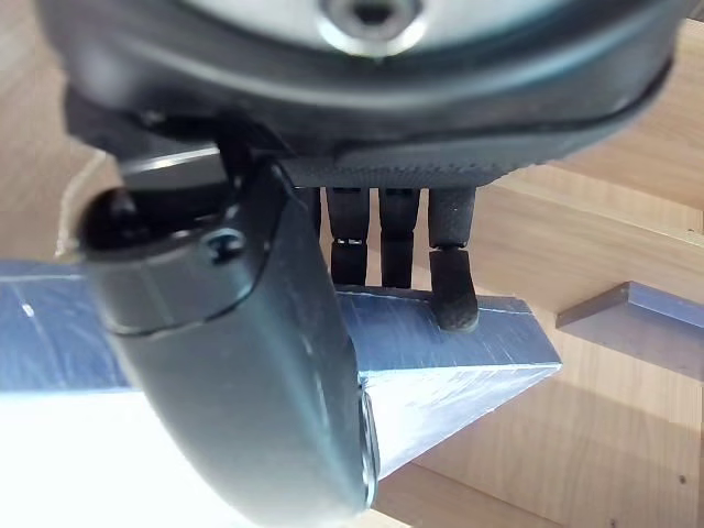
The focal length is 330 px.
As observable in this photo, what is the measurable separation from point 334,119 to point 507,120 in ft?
0.097

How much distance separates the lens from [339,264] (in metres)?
0.156

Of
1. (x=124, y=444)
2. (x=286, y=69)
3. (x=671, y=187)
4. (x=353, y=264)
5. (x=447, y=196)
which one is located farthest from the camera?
(x=671, y=187)

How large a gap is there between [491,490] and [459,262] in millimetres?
400

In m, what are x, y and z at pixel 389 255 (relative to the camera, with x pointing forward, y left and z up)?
(0.165, -0.015, 0.007)

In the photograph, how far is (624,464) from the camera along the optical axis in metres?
0.425

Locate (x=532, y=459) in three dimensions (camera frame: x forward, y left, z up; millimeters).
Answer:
(419, -219, -240)

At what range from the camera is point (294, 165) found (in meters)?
0.070

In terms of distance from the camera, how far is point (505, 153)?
6.3 cm

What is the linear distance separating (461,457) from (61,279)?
44.6 centimetres

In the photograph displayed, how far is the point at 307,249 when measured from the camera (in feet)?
0.215

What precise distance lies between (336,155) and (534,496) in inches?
19.92

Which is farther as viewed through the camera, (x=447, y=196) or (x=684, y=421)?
(x=684, y=421)

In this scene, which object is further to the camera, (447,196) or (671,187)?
(671,187)

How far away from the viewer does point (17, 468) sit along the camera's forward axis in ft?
0.319

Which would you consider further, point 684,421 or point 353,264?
point 684,421

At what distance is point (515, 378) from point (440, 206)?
8.3cm

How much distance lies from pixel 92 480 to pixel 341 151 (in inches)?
5.42

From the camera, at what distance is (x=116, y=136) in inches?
1.99

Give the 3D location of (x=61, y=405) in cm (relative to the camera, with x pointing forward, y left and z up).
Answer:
(8.2, 7.6, -3.4)

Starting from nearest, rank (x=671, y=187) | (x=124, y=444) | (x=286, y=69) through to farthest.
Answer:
1. (x=286, y=69)
2. (x=124, y=444)
3. (x=671, y=187)

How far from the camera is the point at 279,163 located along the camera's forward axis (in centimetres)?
6.4

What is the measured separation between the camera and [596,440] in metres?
0.431
